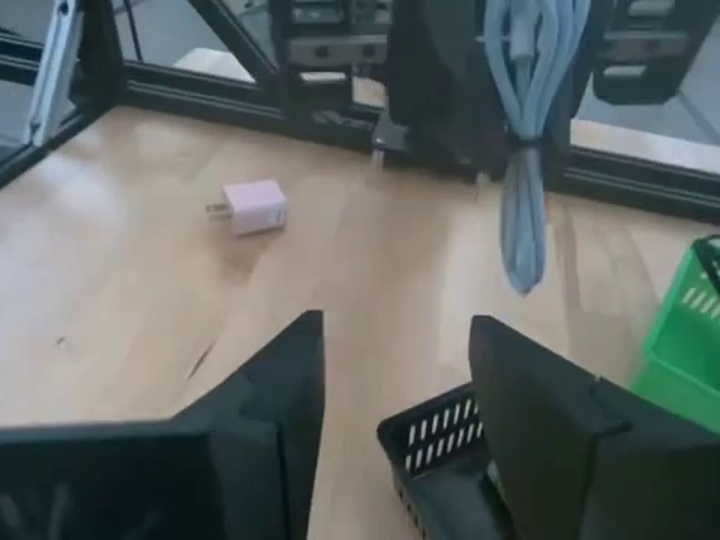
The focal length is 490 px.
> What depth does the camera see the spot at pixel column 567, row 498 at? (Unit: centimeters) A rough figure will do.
7cm
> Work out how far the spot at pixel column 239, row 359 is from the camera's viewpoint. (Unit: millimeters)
307mm
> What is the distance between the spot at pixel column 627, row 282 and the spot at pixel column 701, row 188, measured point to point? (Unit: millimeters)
193mm
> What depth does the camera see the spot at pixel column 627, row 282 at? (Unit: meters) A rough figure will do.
0.40m
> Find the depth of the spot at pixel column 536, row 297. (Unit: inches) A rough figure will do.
15in
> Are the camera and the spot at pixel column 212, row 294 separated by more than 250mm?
yes
